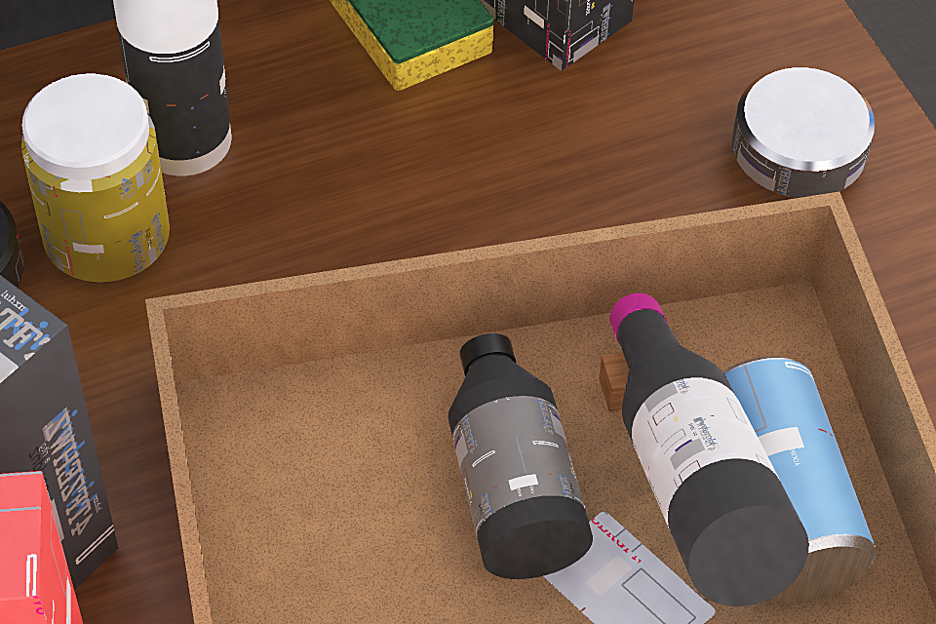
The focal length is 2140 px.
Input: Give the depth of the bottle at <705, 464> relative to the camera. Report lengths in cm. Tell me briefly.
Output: 104.6 centimeters from the camera.
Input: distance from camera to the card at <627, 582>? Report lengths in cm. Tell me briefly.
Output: 115.8 centimeters from the camera.
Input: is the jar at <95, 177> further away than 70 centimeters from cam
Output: yes
